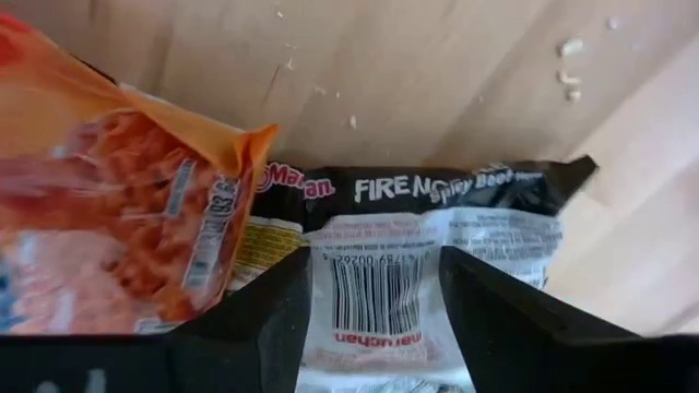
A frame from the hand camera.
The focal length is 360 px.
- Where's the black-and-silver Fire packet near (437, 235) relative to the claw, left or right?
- Right
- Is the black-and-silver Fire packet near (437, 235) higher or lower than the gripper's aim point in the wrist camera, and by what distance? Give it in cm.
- 0.9 cm up
